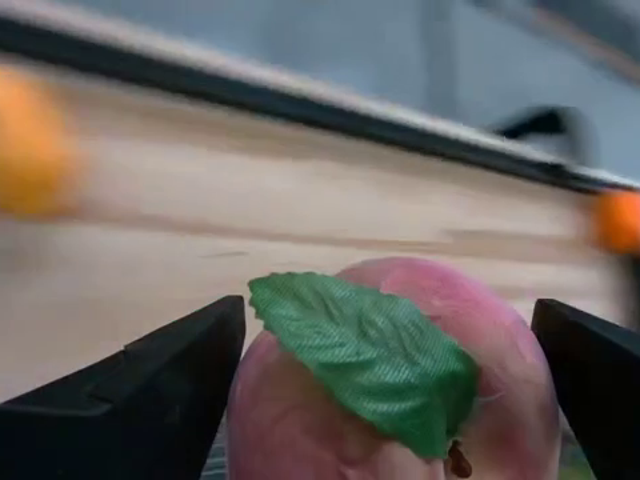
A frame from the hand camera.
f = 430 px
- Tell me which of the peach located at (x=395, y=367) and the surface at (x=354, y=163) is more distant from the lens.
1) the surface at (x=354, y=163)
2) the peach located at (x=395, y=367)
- 1) the surface at (x=354, y=163)
